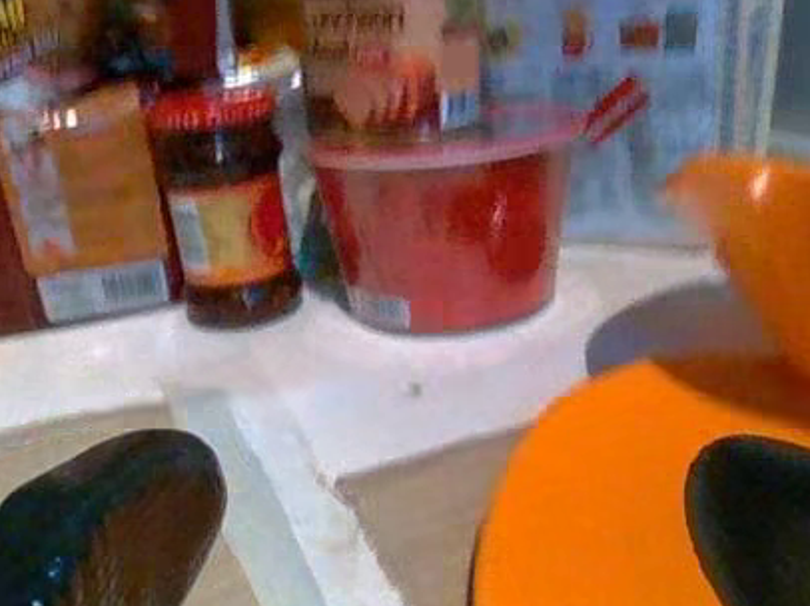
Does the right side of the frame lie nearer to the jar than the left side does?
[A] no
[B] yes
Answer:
A
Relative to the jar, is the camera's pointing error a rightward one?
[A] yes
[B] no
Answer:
A
